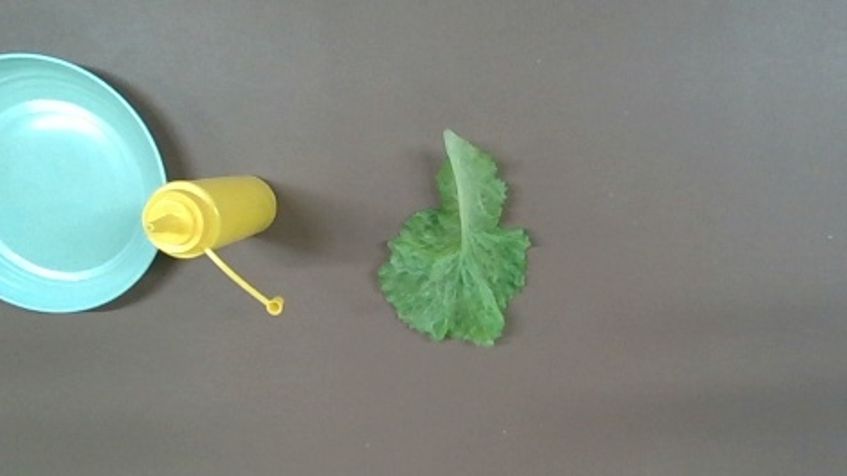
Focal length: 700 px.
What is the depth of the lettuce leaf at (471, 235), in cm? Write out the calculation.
True size ≈ 14.0 cm
Edges: (422, 333), (500, 181)
Apparent size = √((500 - 422)² + (333 - 181)²) = 171 px
Distance = focal length × true size / apparent size = 700 × 14.0 / 171 = 57.3 cm
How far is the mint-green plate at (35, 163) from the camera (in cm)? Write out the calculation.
True size ≈ 20.0 cm
Edges: (17, 306), (54, 58)
Apparent size = √((54 - 17)² + (306 - 58)²) = 251 px
Distance = focal length × true size / apparent size = 700 × 20.0 / 251 = 55.8 cm
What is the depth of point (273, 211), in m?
0.555
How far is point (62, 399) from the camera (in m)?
0.609
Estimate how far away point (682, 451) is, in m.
0.613
